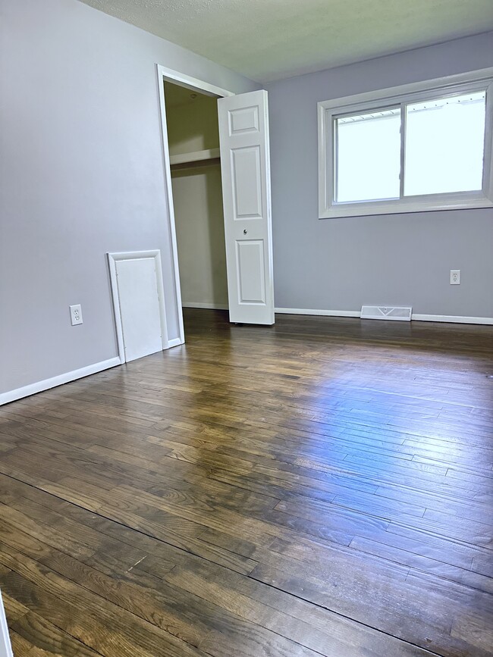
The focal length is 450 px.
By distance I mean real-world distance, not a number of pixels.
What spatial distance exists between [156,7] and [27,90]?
0.99 meters

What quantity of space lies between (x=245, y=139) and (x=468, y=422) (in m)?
2.95

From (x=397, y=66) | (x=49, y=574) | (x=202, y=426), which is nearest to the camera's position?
(x=49, y=574)

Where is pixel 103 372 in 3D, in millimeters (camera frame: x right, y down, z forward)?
(-935, 288, 2936)

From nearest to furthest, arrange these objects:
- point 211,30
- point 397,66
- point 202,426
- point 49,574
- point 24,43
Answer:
point 49,574 → point 202,426 → point 24,43 → point 211,30 → point 397,66

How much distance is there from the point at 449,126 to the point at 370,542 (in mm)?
3628

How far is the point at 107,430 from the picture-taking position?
2035 mm

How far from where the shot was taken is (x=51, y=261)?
8.46ft

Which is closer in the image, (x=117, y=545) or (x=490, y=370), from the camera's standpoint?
(x=117, y=545)

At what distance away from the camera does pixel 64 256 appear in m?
2.65

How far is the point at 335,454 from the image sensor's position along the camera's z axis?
1693 millimetres

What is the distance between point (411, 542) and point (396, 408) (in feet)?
3.13

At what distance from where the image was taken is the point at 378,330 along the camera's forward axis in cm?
370

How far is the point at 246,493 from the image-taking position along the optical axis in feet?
4.80

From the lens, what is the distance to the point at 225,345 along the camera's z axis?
11.4 feet

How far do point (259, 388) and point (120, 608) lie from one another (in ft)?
4.90

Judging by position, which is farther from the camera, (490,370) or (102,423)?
(490,370)

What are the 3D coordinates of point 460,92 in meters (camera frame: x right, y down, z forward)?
(1.71, -1.88, 3.59)

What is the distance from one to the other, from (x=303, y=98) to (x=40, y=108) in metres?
2.62

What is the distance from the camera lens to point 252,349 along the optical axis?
3283 millimetres

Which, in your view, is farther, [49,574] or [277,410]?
[277,410]

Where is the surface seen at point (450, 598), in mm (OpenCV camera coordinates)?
(462, 611, 1016)

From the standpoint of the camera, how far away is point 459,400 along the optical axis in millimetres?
2145
